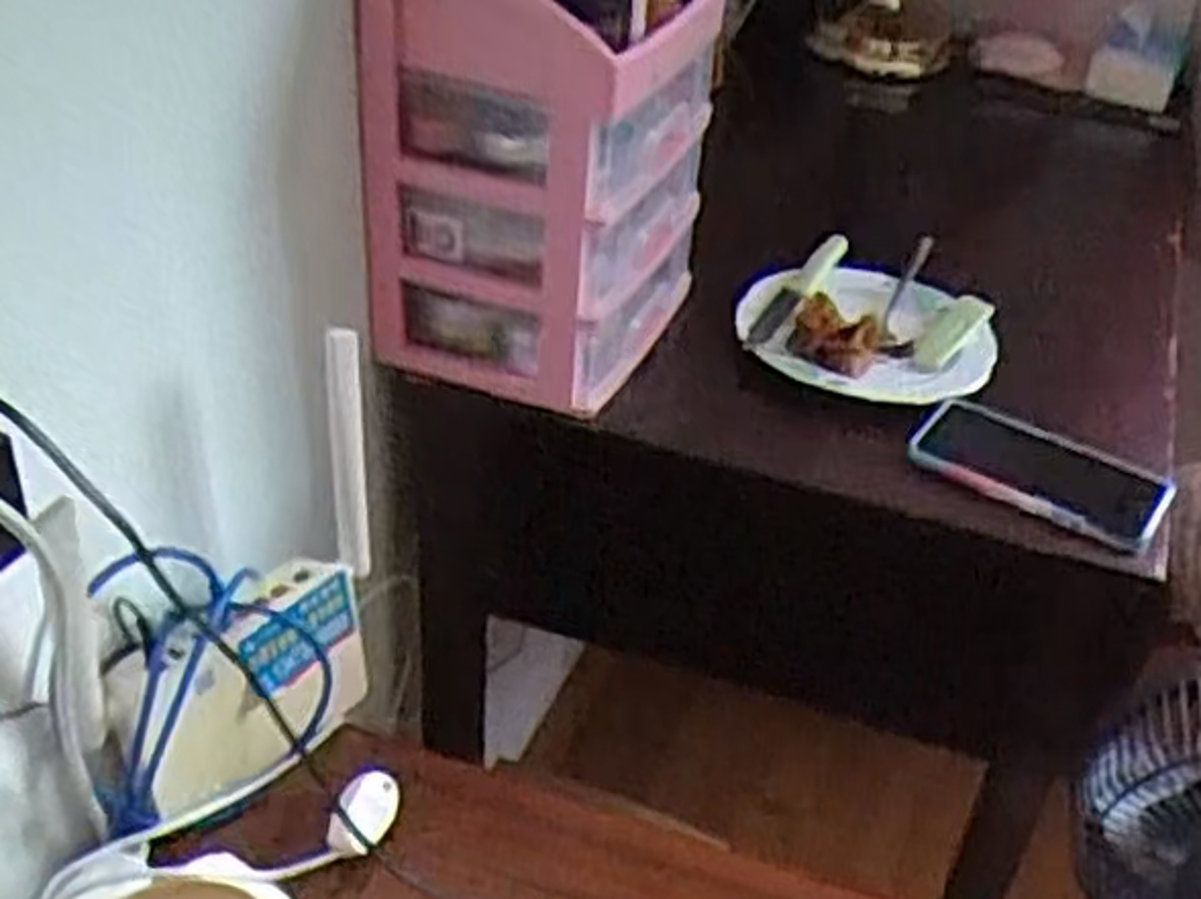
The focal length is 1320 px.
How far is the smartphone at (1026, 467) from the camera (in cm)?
88.6
